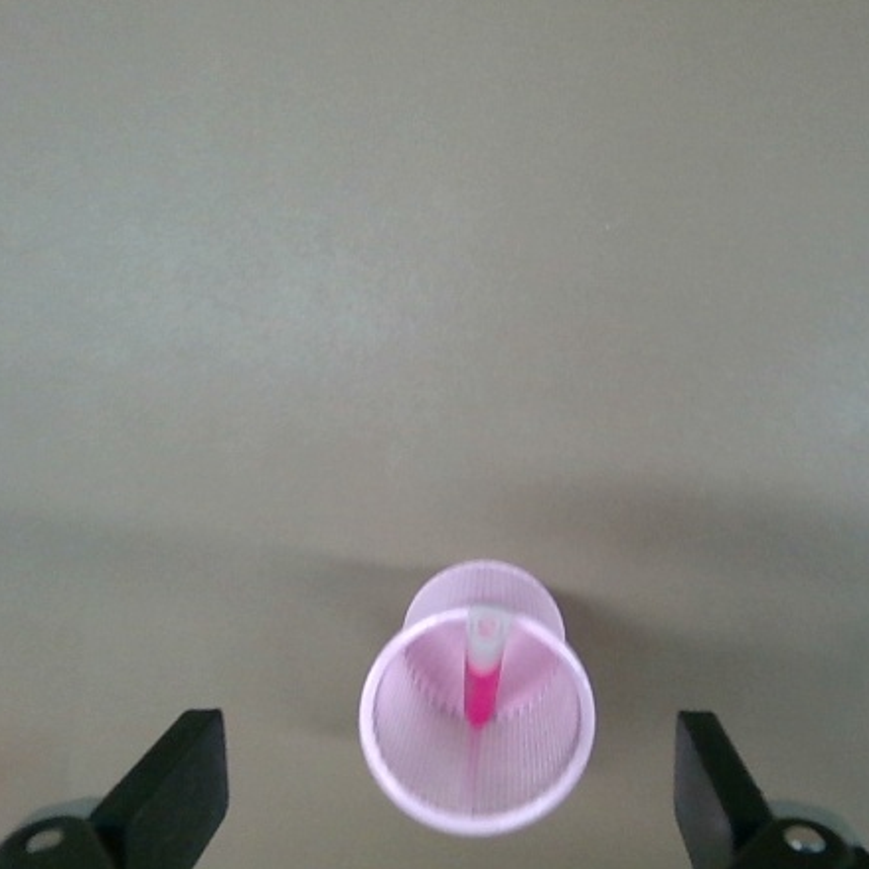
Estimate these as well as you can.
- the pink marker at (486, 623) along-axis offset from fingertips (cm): 11.7
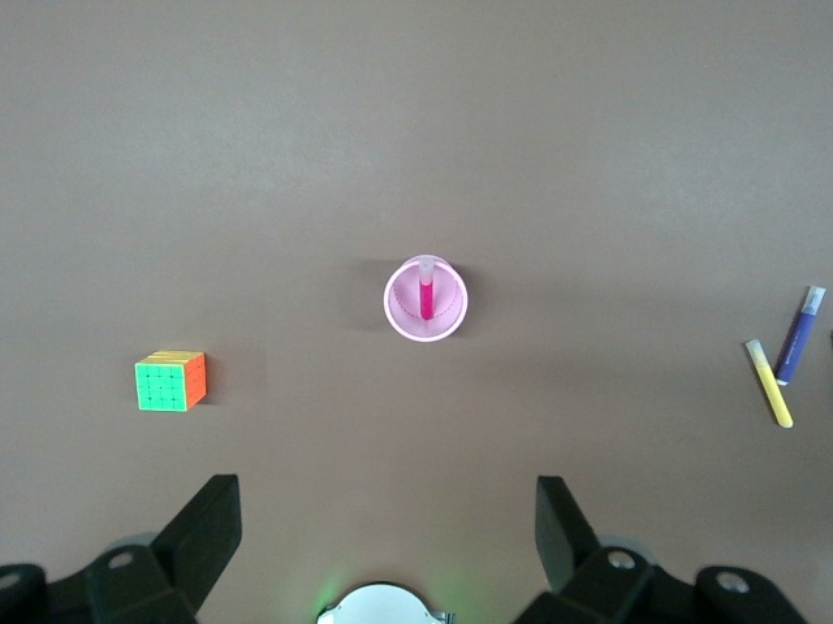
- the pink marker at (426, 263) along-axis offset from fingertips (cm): 38.8
